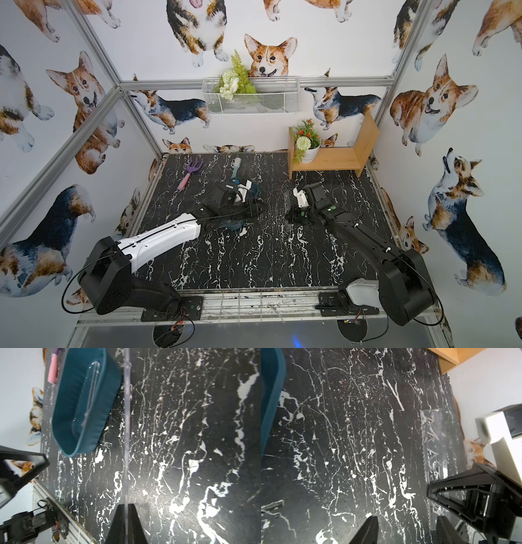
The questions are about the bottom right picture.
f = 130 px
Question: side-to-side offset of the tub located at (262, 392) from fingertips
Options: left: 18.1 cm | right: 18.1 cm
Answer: left: 18.1 cm

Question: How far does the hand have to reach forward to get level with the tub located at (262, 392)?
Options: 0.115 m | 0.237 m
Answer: 0.115 m

